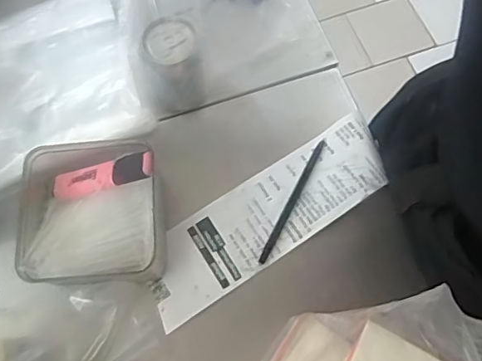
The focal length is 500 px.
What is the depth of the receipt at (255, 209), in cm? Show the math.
Edge pixels: (155, 292), (372, 144)
Real size ≈ 25.1 cm
Size in pixels = sqrt((372 - 155)^2 + (292 - 144)^2) = 263 px
Depth = focal length * real size / size in pixels = 500 * 25.1 / 263 = 47.7 cm
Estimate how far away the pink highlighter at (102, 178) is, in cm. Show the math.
Edge pixels: (52, 192), (153, 161)
Real size ≈ 9.4 cm
Size in pixels = sqrt((153 - 52)^2 + (192 - 161)^2) = 106 px
Depth = focal length * real size / size in pixels = 500 * 9.4 / 106 = 44.3 cm
